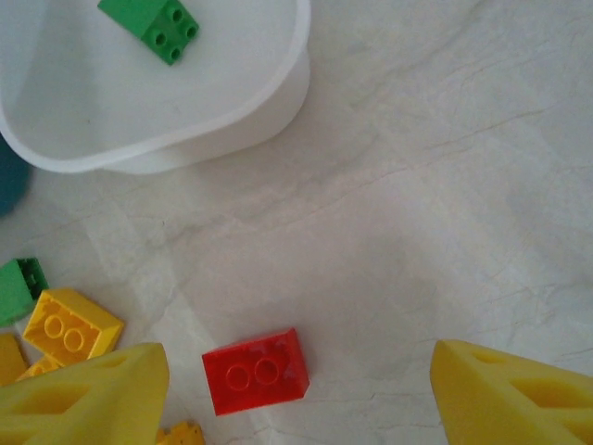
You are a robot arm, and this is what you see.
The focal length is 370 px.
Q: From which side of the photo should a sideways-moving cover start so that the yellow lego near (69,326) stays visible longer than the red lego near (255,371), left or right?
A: Right.
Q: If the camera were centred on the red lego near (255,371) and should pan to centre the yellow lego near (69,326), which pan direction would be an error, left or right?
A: Right.
